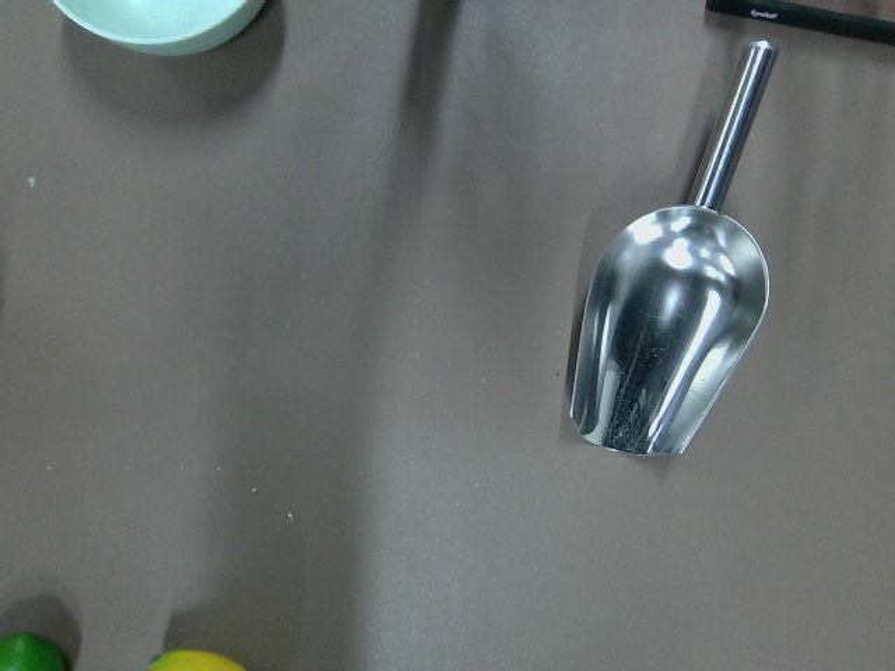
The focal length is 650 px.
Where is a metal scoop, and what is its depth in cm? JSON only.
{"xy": [676, 304], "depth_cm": 36.5}
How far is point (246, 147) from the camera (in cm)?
39.3
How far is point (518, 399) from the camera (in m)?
0.39
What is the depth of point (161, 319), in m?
0.39
